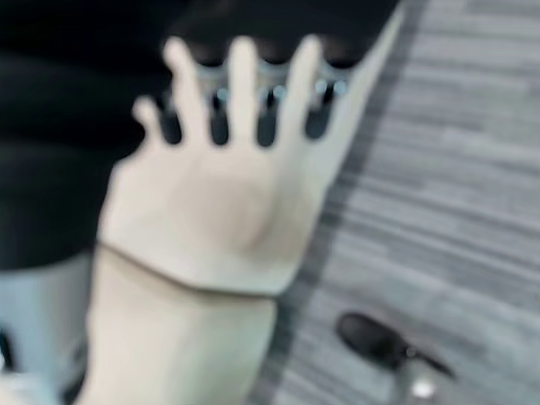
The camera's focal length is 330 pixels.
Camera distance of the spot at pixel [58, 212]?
76 mm
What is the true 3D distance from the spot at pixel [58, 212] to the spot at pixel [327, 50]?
82 mm
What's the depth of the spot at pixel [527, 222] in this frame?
586 mm
